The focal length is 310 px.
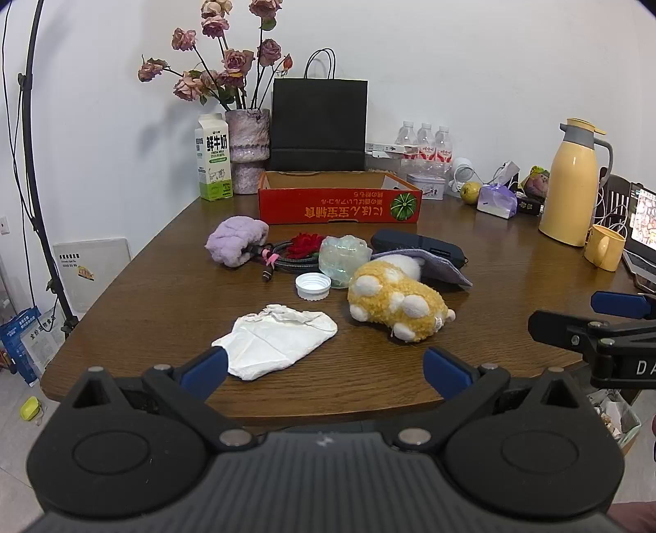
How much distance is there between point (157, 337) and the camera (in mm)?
283

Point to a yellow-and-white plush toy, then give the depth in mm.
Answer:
(398, 306), 277 mm

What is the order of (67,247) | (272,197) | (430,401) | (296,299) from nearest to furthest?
(430,401), (296,299), (272,197), (67,247)

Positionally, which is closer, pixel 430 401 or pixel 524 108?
pixel 430 401

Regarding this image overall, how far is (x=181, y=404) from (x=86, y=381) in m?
0.036

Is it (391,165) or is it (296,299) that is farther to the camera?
(391,165)

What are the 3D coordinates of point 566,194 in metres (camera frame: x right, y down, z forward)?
(0.578, -0.190, 0.553)

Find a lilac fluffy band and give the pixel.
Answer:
[237, 241]

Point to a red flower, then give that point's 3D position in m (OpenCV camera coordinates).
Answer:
(295, 253), at (-0.041, -0.026, 0.415)

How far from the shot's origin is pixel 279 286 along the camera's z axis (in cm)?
38.0

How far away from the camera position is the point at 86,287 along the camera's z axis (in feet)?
3.330

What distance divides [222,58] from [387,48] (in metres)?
0.511

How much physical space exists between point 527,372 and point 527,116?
1083 millimetres

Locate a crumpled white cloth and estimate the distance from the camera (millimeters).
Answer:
(276, 340), 274 millimeters

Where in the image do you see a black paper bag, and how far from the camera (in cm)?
(319, 122), 75.7 cm

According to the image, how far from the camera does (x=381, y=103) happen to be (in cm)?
84.1

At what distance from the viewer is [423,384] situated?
0.243 metres

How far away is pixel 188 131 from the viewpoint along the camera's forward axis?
826 mm

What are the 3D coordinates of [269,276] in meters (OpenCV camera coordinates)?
(-0.072, 0.004, 0.388)

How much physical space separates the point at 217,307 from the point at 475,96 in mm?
1033

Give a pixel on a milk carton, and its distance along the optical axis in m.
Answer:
(212, 163), 0.730 m

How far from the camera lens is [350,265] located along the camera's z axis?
358 millimetres

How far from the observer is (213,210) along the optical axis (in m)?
0.682
